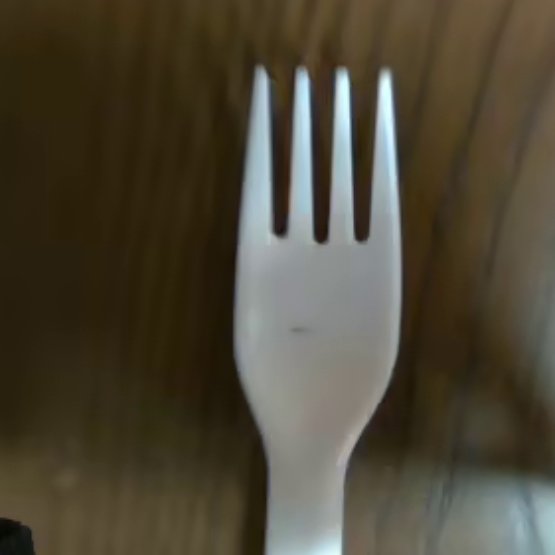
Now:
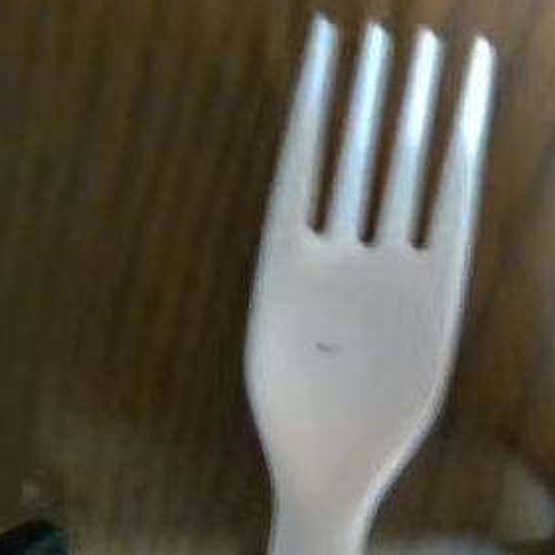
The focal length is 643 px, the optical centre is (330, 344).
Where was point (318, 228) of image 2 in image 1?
[281, 232]
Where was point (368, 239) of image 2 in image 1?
[322, 239]
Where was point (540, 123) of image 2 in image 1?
[449, 131]
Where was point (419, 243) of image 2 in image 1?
[362, 238]
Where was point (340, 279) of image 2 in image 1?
[304, 272]
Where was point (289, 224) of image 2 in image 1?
[258, 231]
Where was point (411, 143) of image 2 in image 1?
[345, 159]
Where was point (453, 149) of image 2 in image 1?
[381, 159]
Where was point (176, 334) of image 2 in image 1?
[176, 330]
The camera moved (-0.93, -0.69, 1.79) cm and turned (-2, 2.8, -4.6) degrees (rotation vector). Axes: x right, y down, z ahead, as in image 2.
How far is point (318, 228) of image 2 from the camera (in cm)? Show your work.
In image 1: (281, 232)
Lens distortion: small
Without the rotation = (281, 232) rotated by (2, -2.8, 4.6) degrees = (259, 203)
Shift in x = 259 - 318 = -59 px
Pixels from centre = 259 - 330 = -71 px
Depth = (focal length · move right - pixels from centre · move ahead) / shift = (643 · (-0.93) - (-71) · 1.79) / (-59) = (-597.99 - (-127.09)) / (-59) = -470.9 / (-59) = 8.0 cm
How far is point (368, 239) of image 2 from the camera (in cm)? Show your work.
In image 1: (322, 239)
Lens distortion: small
Without the rotation = (322, 239) rotated by (2, -2.8, 4.6) degrees = (300, 214)
Shift in x = 300 - 368 = -68 px
Pixels from centre = 300 - 330 = -30 px
Depth = (focal length · move right - pixels from centre · move ahead) / shift = (643 · (-0.93) - (-30) · 1.79) / (-68) = (-597.99 - (-53.7)) / (-68) = -544.29 / (-68) = 8.0 cm
